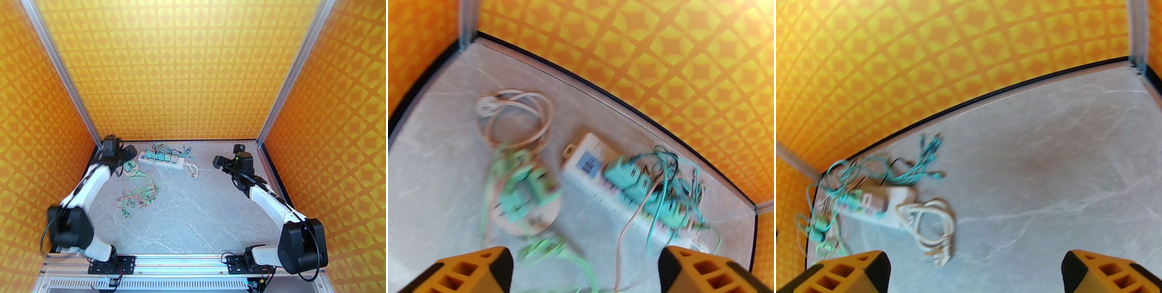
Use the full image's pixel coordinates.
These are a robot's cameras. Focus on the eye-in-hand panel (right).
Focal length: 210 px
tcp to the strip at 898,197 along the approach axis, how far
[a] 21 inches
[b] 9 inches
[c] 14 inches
b
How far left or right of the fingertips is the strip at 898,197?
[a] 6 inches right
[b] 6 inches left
b
